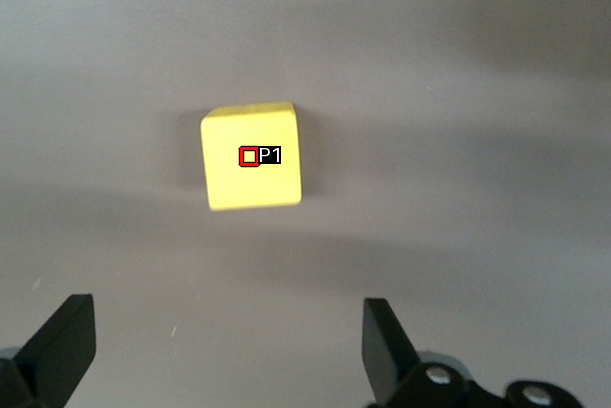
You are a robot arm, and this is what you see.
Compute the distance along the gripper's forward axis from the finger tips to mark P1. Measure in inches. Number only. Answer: 3.1
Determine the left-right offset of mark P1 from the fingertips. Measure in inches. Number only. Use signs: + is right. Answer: 0.2
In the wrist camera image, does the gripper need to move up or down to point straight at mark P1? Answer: up
